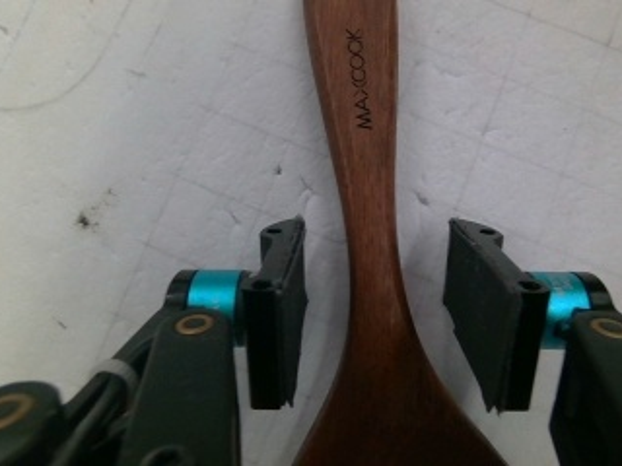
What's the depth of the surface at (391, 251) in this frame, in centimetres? 8.6 cm
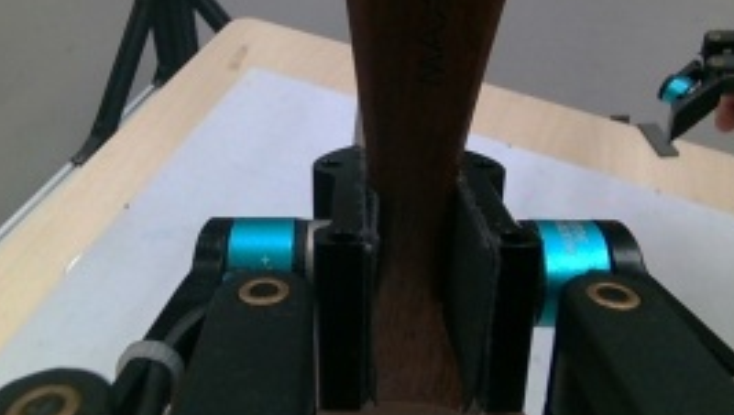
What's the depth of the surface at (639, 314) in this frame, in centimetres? 6.7 cm
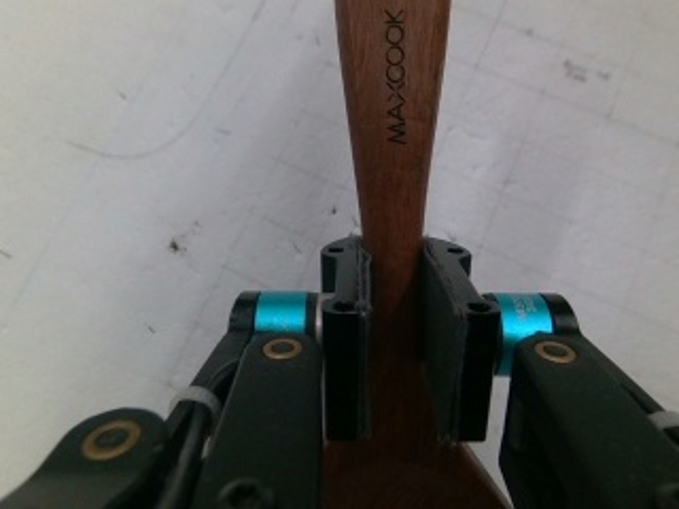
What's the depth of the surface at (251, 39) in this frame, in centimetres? 16.5 cm
